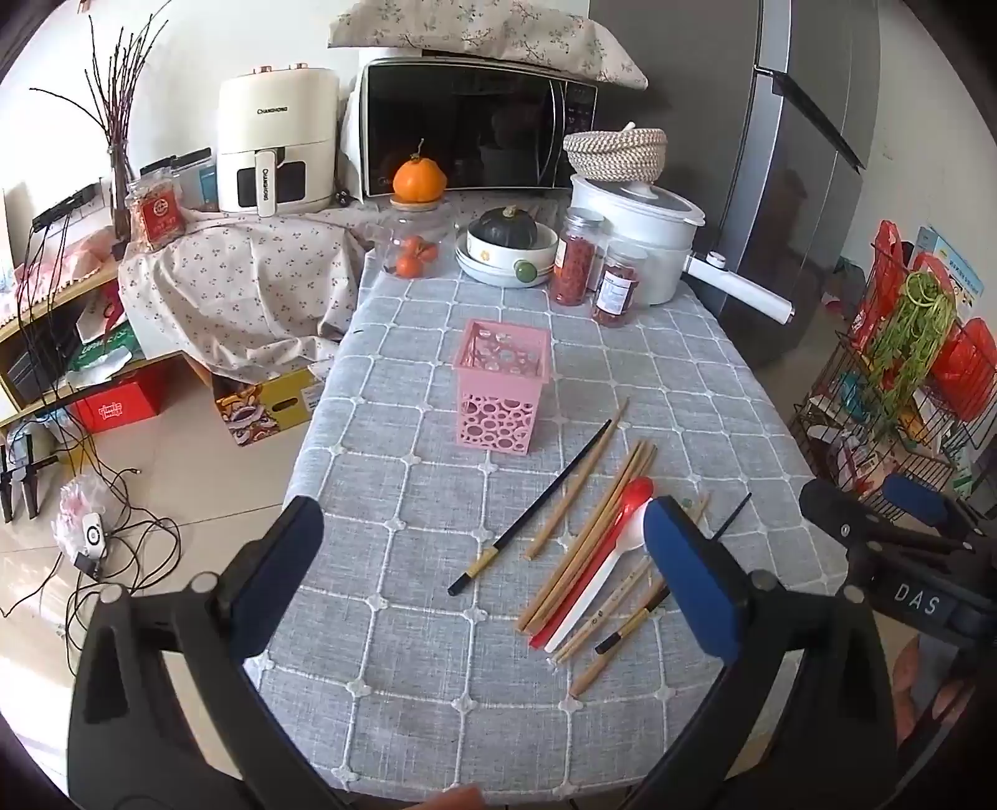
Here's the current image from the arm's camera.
Is the breadth of the pink perforated utensil holder at column 490, row 412 smaller than 3 cm?
no

How far off is the squash at column 506, row 226 from whoever took this picture, in centimetres? Digits only.
55.5

What is the maximum extent of the pink perforated utensil holder at column 490, row 412, in centimetres? Digits only.
11.7

Need depth of the red spoon at column 639, row 490 from the camera. (in centimetres) Digits only.
31.4

